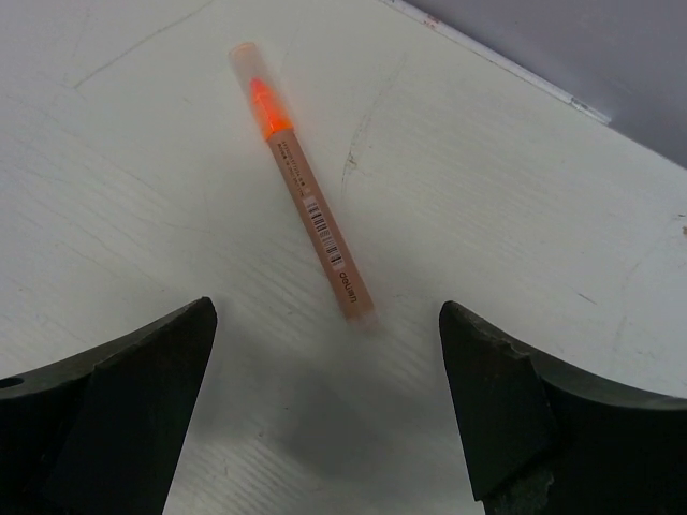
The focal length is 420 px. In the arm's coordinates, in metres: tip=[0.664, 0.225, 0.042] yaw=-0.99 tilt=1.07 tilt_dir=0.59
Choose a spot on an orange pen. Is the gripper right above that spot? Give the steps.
Orange pen: pixel (271, 115)
Where the gripper would land: (327, 312)
Error right in the picture ≈ -0.022 m
Error up in the picture ≈ 0.076 m
Picture right, in the arm's axes = (cos(yaw), sin(yaw)) = (cos(-0.99), sin(-0.99)) = (0.549, -0.836)
Picture up, in the arm's axes = (-sin(yaw), cos(yaw)) = (0.836, 0.549)
Move = error right * picture right + error up * picture up = -0.022 * (0.549, -0.836) + 0.076 * (0.836, 0.549) = (0.051, 0.060) m
Target = tip + move = (0.664, 0.225) + (0.051, 0.060) = (0.715, 0.285) m
Length of the move = sqrt(0.051^2 + 0.060^2) = 0.079 m
Lined up (within 0.02 m)? 0.079 >= 0.02, so no
